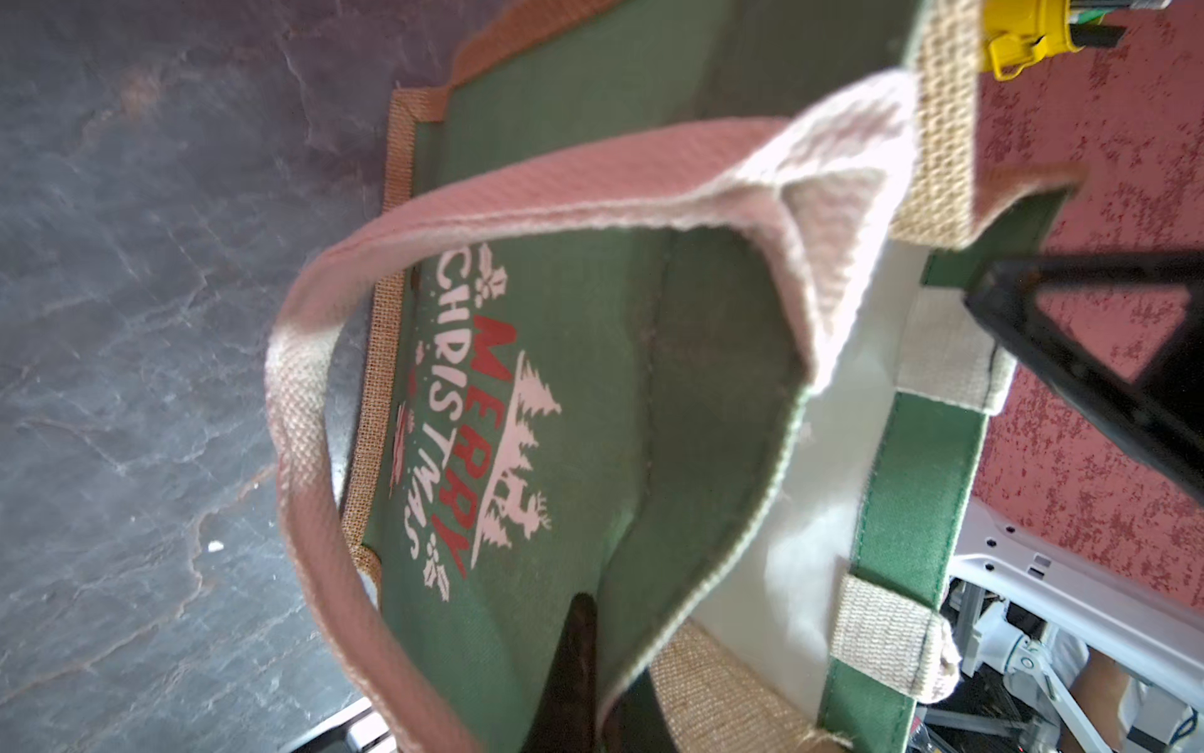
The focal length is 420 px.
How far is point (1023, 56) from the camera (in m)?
0.381
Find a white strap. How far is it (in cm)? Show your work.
Location: (892, 639)
Opposite edges: (876, 680), (915, 602)
Apparent size = sqrt((915 - 876)^2 + (680 - 602)^2) = 87 px
Actual size: about 4.1 cm
Distance = focal length * actual size / apparent size = 420 * 4.1 / 87 = 19.8 cm
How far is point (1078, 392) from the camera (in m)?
0.121
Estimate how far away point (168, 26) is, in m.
0.184
